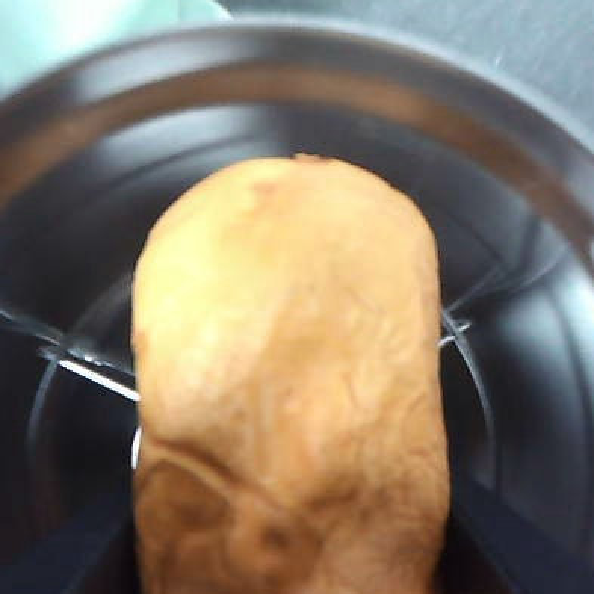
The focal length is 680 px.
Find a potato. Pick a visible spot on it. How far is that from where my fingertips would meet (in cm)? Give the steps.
Where the fingertips would meet: at (295, 472), depth ≈ 12.3 cm
Potato: at (293, 473), depth ≈ 8.2 cm
Ahead = object depth − fingertip depth = 8.2 − 12.3 = -4.1 cm
Right of the fingertips ≈ -0.1 cm
Down from the fingertips ≈ -1.0 cm
Distance = √(ahead² + right² + down²) = √((-4.1)² + (-0.1)² + (-1.0)²) = 4.2 cm
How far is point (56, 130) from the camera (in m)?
0.117
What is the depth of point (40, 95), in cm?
11.3
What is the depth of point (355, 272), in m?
0.088
